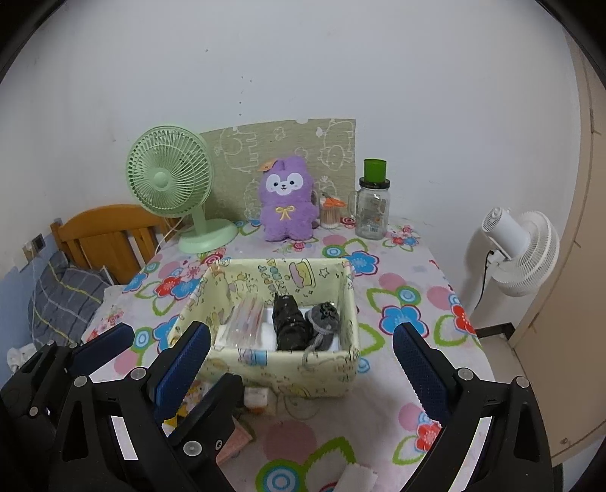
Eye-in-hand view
In the real scene, the green desk fan at pixel (174, 189) and the point at (135, 231) are separated by 0.46 meters, point to point.
The point at (371, 386) has a depth from the camera of 0.25 meters.
When the green desk fan at pixel (174, 189) and the grey pouch at pixel (324, 318) are compared by camera distance, the farther is the green desk fan.
The estimated depth of the purple plush toy at pixel (288, 204) from the camera is 0.53 meters.
The scene depth at the black rolled cloth at pixel (290, 322) is 0.27 meters.
Of the pale yellow fabric box at pixel (280, 373) and the swab holder at pixel (330, 214), the one sitting further away is the swab holder.
